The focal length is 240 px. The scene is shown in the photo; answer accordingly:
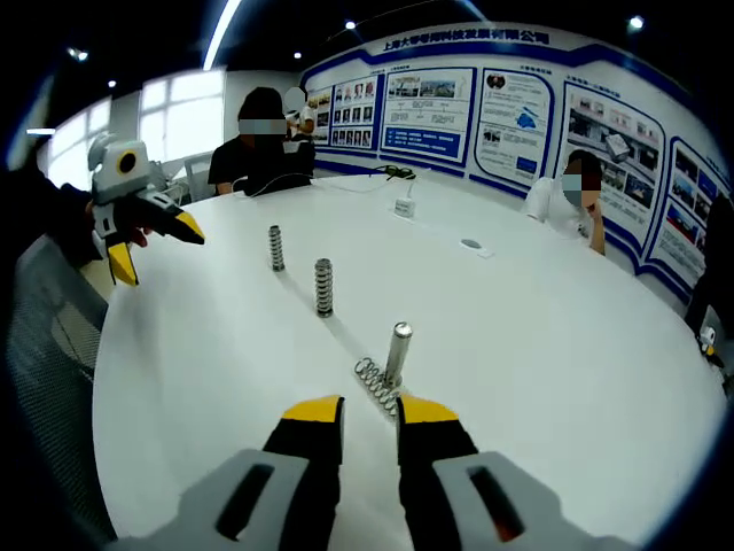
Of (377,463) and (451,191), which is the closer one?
(377,463)

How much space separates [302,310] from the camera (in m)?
0.234

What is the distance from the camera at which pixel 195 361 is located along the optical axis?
161 mm

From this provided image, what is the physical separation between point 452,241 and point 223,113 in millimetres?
4842

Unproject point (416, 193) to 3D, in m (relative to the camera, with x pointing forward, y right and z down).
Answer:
(0.763, 0.154, -0.304)

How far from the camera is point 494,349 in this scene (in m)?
0.206

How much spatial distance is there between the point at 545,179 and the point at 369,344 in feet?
4.107

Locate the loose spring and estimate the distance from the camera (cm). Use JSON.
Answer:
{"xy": [374, 379], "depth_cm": 17.4}

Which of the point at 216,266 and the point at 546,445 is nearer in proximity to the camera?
the point at 546,445

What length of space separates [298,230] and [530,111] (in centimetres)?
211.0

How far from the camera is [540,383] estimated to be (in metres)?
0.169

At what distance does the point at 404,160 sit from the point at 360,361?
9.090ft

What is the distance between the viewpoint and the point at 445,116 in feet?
6.161

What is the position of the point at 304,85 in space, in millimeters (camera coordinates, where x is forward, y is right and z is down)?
(3384, -1287, -3845)

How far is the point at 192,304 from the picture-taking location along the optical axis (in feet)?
0.715

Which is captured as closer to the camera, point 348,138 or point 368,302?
point 368,302

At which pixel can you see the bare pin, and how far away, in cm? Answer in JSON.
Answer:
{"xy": [397, 351], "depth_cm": 15.0}

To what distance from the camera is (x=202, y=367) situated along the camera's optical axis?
0.516 feet

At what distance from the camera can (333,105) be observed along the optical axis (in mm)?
2998
